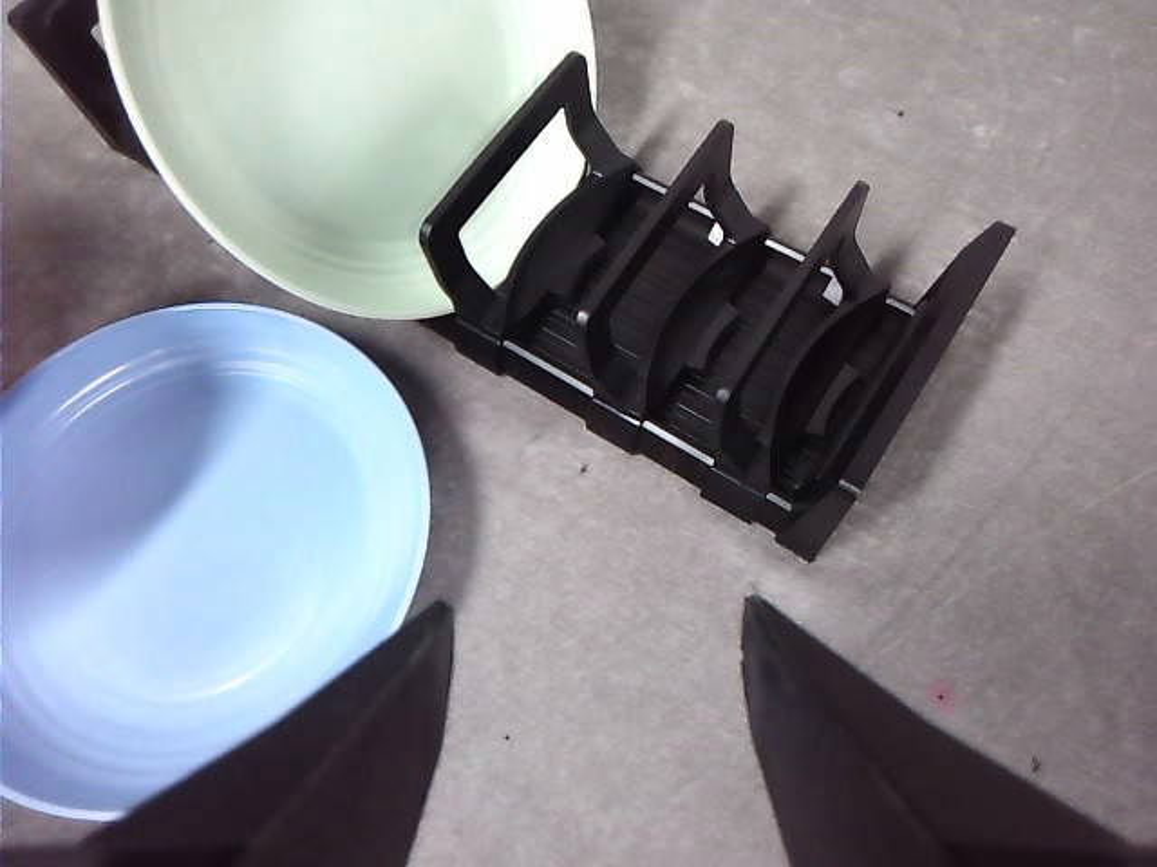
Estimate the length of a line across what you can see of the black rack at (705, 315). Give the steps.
Real size ~ 17.7 cm
Edge pixels: (489, 143), (915, 397)
Size in the image = sqrt((915 - 489)**2 + (397 - 143)**2) = 496 px
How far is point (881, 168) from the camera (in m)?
0.39
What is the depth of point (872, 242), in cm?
37.7
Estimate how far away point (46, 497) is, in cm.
33.6
